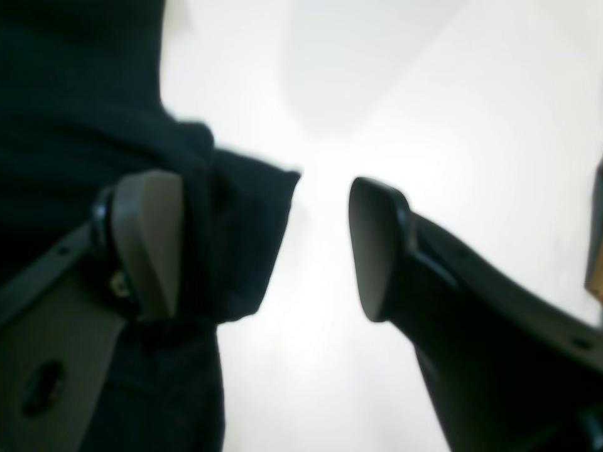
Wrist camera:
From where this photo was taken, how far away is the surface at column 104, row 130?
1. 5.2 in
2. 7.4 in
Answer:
1.
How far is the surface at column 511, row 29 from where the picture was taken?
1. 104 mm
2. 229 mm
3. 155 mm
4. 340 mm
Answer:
4.
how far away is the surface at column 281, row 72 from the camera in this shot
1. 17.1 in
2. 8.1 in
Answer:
2.
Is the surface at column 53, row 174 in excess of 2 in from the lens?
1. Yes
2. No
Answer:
1.
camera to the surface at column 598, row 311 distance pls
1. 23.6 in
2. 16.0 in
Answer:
2.
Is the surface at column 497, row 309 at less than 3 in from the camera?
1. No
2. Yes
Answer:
2.
